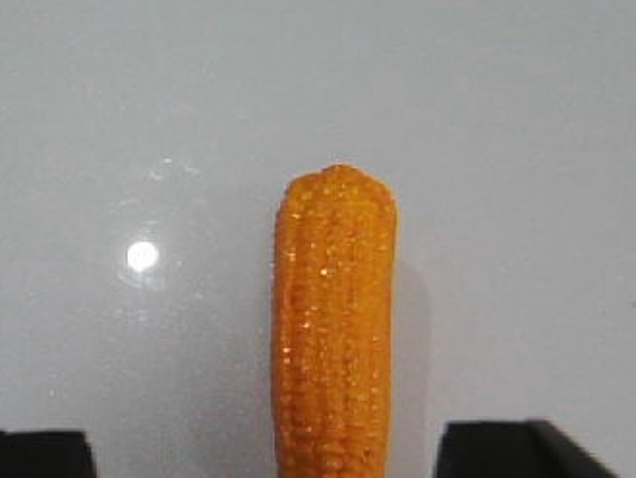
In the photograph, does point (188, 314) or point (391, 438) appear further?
point (188, 314)

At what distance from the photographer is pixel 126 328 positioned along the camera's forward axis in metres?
0.374

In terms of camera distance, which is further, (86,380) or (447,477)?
(86,380)

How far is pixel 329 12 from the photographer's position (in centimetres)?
45.1

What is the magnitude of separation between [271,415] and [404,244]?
0.326 ft

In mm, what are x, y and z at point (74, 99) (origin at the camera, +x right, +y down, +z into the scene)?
(-113, -64, 434)

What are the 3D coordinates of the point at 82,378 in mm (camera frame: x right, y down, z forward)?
(-92, 54, 364)

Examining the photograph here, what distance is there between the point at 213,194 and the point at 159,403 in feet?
0.311

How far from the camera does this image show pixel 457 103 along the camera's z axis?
420 mm

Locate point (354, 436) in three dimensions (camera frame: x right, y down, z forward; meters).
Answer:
(0.012, 0.063, 0.308)

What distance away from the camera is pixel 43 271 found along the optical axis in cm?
38.9

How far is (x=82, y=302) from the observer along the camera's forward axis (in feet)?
1.249

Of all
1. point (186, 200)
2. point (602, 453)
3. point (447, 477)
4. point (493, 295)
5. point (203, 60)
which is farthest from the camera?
point (203, 60)

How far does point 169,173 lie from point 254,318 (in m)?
0.080

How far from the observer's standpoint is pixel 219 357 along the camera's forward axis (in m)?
0.366

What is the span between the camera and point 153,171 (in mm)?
411

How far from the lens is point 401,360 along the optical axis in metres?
0.361

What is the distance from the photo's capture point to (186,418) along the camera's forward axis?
35.4 cm

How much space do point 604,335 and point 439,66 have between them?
14.1 centimetres

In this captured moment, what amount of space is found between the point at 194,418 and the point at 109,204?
0.346ft

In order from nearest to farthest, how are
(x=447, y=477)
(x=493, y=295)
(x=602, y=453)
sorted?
(x=447, y=477)
(x=602, y=453)
(x=493, y=295)

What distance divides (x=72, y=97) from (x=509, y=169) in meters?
0.198
